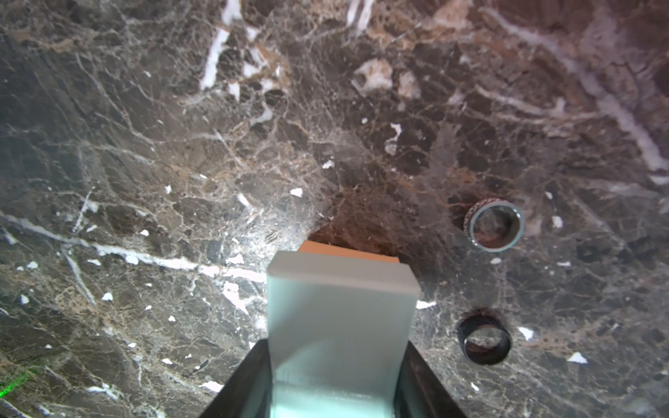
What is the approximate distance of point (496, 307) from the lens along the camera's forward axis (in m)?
0.116

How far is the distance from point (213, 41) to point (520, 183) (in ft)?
0.481

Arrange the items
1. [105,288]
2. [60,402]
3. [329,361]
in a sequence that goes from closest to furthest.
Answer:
[329,361]
[105,288]
[60,402]

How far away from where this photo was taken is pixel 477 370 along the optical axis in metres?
0.126

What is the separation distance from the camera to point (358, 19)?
9.4cm

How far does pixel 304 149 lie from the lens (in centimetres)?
11.0

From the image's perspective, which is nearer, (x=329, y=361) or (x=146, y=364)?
(x=329, y=361)

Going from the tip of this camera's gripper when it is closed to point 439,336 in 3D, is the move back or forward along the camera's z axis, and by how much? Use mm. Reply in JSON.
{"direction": "forward", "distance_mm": 29}

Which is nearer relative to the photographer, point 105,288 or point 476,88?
point 476,88

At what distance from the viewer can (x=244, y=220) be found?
12.4 cm

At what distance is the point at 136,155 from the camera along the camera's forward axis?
0.404 ft

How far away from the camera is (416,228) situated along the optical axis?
0.367 ft

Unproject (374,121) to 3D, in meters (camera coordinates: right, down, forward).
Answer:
(0.019, -0.038, 0.103)

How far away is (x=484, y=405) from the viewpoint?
0.131 m

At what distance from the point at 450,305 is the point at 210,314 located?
0.446 feet

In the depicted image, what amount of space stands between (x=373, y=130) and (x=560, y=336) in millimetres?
131

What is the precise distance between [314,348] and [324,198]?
61 mm

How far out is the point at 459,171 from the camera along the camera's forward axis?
0.103 metres

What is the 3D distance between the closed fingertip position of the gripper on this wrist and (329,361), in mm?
16

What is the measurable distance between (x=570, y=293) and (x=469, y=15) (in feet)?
0.401

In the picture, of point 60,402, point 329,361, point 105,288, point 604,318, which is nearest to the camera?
point 329,361

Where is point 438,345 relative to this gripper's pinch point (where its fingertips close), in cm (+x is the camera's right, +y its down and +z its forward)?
(5.7, 1.5, 3.1)

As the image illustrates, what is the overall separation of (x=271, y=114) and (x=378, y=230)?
2.83 inches

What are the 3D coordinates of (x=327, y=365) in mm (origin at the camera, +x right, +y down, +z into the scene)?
(-1, 48, 80)

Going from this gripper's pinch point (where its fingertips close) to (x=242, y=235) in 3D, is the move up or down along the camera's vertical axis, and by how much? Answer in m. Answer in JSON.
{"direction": "up", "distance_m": 0.040}

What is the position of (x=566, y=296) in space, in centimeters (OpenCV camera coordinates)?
(11.1, 3.6, 11.0)
